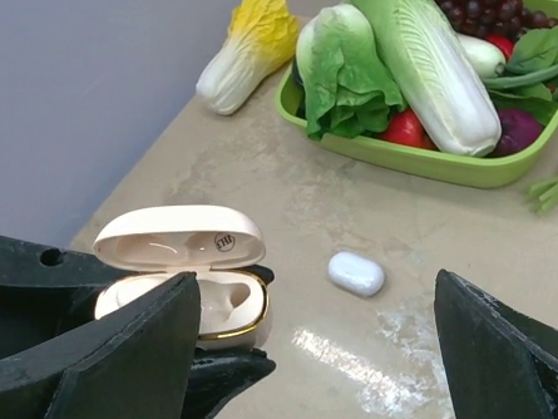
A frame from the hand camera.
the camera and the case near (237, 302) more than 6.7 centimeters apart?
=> yes
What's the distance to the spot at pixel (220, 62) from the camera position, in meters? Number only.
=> 0.766
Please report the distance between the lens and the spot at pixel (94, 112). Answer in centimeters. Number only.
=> 77.9
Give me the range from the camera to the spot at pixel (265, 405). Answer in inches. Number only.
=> 20.3
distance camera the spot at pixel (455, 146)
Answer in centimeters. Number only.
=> 50.3
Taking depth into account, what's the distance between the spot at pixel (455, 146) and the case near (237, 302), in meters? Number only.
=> 0.407
